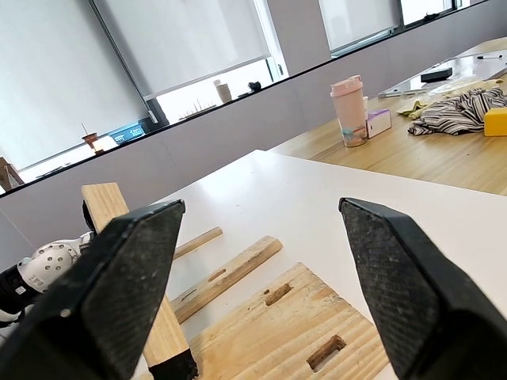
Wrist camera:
The maximum extent of the cup at (345,91) is roughly 7.1 in.
The cup at (345,91) has a depth from the camera of 24.7 in.
